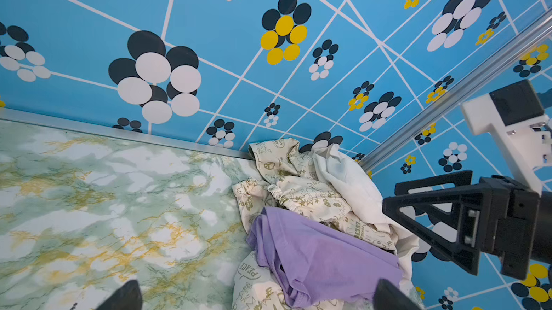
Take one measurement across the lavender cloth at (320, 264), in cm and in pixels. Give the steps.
True span ~ 14.5 cm
Endpoints: (303, 306), (335, 230)
Apparent span = sqrt((335 - 303)**2 + (306 - 230)**2) = 82 px
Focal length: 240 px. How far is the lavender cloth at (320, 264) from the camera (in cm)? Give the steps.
Depth = focal length * true span / apparent span = 240 * 14.5 / 82 = 42.4 cm
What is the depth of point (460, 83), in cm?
66.7
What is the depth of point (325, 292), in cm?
39.3
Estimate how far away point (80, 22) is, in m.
0.328
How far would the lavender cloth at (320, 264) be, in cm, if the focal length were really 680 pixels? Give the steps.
Depth = focal length * true span / apparent span = 680 * 14.5 / 82 = 120.2 cm
